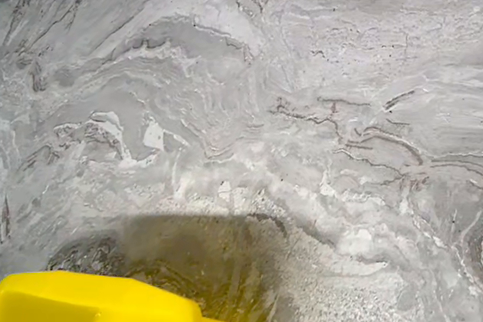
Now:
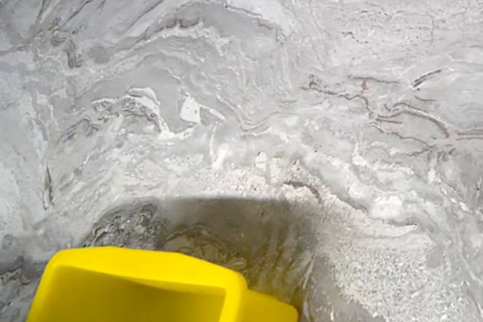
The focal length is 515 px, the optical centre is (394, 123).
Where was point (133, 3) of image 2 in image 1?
[101, 23]
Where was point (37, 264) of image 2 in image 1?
out of view
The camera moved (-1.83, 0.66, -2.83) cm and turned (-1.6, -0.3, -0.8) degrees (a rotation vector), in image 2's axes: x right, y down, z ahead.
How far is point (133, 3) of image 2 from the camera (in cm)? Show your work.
Match in image 1: (101, 23)
Lens distortion: small, but non-square pixels can throw off triangulation
Depth ≈ 60.0 cm
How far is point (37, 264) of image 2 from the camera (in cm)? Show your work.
Match in image 1: out of view, so can't triangulate
Depth ≈ 48.8 cm
